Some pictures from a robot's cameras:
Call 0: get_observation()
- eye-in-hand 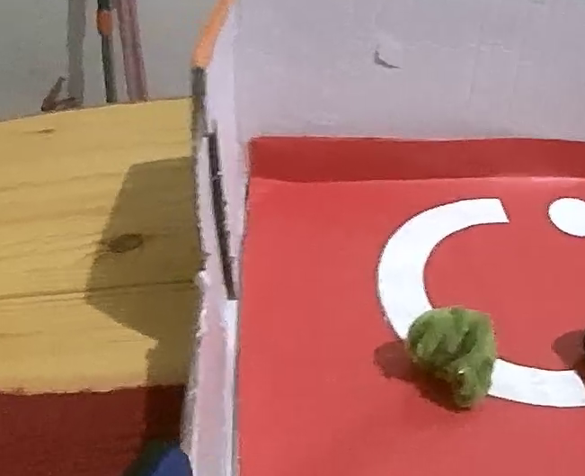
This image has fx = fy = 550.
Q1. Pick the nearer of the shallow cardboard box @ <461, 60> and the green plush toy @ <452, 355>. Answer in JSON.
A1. {"estimate": "green plush toy"}

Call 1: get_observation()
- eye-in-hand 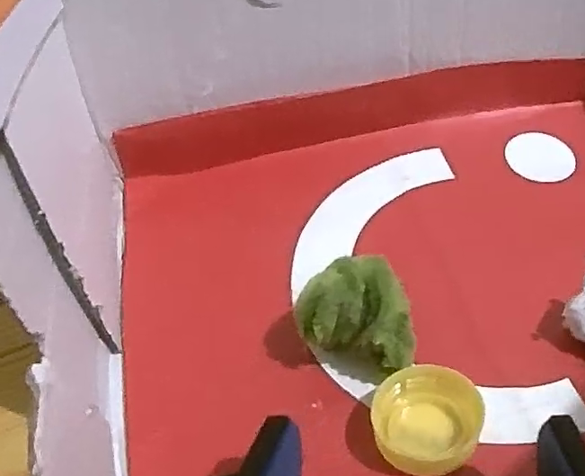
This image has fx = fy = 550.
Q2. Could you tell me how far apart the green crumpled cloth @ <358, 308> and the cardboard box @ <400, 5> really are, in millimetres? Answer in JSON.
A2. {"estimate_mm": 130}

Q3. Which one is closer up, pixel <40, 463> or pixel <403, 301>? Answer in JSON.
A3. {"estimate": "pixel <40, 463>"}

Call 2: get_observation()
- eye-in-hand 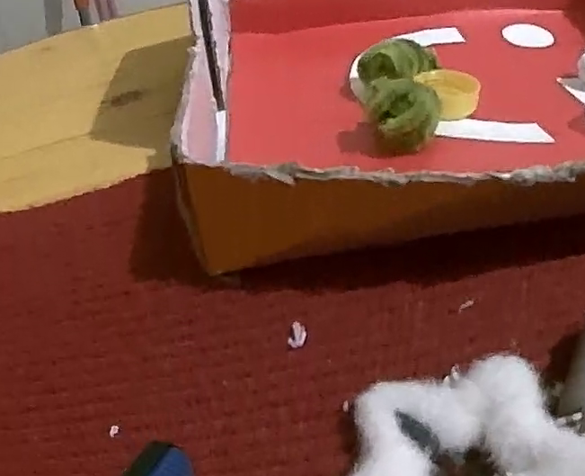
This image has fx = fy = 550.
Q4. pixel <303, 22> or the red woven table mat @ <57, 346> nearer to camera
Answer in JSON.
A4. {"estimate": "red woven table mat @ <57, 346>"}

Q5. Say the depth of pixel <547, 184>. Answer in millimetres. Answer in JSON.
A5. {"estimate_mm": 143}

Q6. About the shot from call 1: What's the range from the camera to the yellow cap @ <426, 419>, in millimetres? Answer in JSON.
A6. {"estimate_mm": 140}

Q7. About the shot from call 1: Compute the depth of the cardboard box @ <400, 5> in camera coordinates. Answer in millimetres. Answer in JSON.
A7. {"estimate_mm": 209}

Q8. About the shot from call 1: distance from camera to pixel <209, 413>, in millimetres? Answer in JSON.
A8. {"estimate_mm": 159}

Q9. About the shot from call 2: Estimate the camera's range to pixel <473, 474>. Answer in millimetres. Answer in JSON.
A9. {"estimate_mm": 118}

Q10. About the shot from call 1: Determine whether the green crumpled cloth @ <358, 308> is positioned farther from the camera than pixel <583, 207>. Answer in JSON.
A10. {"estimate": false}

